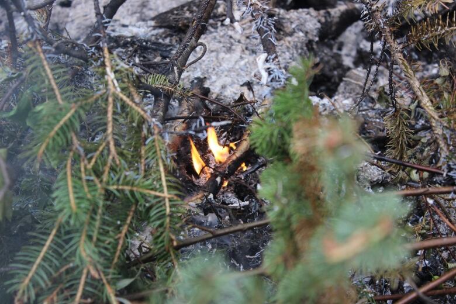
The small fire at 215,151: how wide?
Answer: 3.3 inches
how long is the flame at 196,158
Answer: 2.2 inches
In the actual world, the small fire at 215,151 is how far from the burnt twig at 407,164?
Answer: 12.3 inches
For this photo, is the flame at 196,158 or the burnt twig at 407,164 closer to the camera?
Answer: the burnt twig
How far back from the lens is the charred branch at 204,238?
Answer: 25.4 inches
